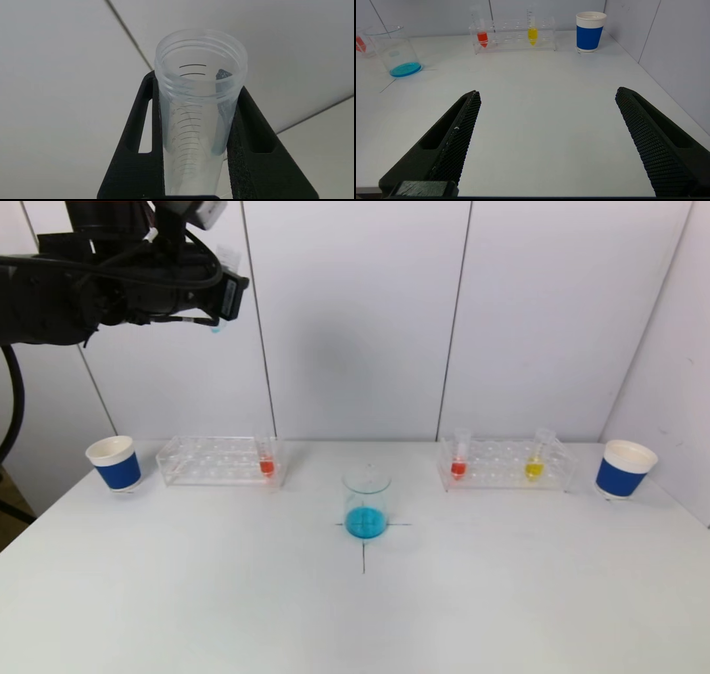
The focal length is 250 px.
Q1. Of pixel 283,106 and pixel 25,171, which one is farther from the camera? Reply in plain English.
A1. pixel 283,106

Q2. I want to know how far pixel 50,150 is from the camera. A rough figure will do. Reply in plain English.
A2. Estimated at 15 inches.

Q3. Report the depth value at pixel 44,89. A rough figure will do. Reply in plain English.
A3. Maybe 12 inches.

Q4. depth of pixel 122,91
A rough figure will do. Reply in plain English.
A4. Roughly 14 inches from the viewpoint.

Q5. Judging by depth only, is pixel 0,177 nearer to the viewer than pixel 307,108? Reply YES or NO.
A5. YES

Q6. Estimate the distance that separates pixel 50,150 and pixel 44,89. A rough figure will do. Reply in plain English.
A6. Around 5 inches.

